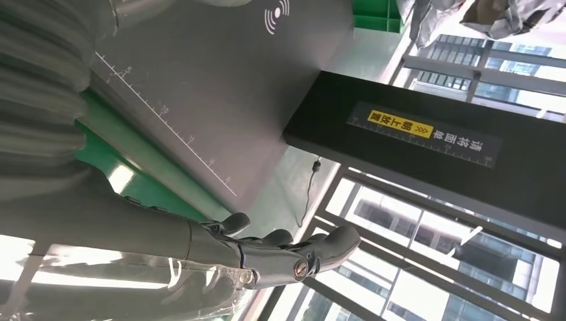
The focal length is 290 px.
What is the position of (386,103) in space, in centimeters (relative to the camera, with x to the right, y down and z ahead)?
(13.3, -7.7, 36.3)

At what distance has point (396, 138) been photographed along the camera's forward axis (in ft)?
1.109

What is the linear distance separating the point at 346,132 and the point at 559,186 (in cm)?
21.3

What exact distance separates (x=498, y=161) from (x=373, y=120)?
0.137 metres

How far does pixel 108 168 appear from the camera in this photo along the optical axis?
0.725ft

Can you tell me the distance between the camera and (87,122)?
0.193 m

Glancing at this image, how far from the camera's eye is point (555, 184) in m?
0.271

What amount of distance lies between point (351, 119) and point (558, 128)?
0.210 meters

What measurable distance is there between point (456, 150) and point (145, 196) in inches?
12.66

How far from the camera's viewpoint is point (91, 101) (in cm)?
18.7

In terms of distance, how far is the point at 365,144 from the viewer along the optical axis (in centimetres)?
34.9

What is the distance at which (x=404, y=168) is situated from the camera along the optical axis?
0.329 meters

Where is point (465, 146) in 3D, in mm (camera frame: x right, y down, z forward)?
(200, -19, 310)

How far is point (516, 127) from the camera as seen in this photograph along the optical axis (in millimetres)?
304

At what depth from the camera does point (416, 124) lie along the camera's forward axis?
13.33 inches

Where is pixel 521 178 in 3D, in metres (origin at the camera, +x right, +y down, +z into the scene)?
(0.237, 0.014, 0.281)
